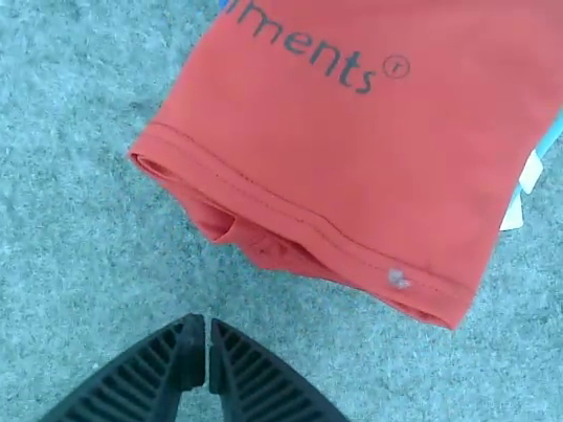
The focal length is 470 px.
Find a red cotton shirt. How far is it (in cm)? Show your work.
Location: (347, 140)
Endpoints: (202, 37), (516, 182)
Size in pixels = √((516 − 202)² + (182 − 37)²) = 346 px
Actual size ≈ 14.3 cm
Depth = focal length × actual size / size in pixels = 470 × 14.3 / 346 = 19.4 cm
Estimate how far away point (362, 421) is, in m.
0.272
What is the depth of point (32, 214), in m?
0.245
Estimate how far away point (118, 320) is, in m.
0.251
